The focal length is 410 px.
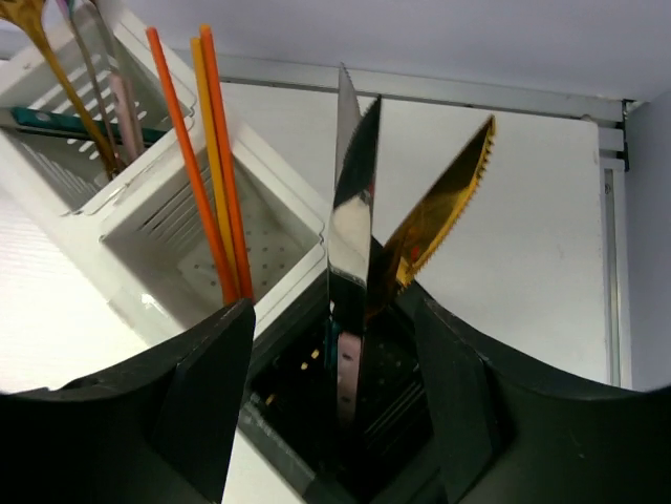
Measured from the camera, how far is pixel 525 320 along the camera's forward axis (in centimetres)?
32.8

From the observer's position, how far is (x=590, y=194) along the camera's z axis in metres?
0.350

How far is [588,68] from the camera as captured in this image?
34.5cm

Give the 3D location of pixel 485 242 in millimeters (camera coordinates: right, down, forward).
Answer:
(126, -7, 337)

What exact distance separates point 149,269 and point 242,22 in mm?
217

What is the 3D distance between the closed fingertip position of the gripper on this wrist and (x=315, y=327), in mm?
48

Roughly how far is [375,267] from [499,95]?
26.6 cm

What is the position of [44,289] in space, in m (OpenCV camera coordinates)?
(-0.219, 0.030, 0.311)

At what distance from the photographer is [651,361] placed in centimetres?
33.8

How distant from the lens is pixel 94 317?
31.0cm

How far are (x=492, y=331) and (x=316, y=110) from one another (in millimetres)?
230

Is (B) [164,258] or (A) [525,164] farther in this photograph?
(A) [525,164]

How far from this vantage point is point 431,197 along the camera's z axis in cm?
15.5

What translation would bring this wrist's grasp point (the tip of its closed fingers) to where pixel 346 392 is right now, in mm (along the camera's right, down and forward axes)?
(6, 42, 34)

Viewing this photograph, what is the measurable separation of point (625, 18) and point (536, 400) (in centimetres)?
34.6

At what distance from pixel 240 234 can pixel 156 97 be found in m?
0.091

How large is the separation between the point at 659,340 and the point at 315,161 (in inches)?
12.58

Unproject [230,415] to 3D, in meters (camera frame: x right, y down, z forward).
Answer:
(-0.030, 0.048, 0.121)

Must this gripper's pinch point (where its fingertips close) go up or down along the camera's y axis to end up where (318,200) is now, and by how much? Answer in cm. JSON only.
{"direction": "up", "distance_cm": 4.5}

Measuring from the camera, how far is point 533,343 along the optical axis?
12.82 inches

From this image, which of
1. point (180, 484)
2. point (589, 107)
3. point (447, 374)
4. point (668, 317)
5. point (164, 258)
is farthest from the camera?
point (589, 107)

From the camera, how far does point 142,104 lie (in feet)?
0.786

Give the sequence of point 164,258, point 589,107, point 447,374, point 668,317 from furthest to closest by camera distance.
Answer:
point 589,107
point 668,317
point 164,258
point 447,374

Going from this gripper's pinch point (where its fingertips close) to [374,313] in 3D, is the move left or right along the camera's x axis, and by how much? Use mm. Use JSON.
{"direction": "right", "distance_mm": 21}

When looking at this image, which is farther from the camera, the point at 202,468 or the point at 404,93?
the point at 404,93

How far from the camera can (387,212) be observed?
1.105 ft

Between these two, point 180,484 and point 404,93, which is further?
point 404,93
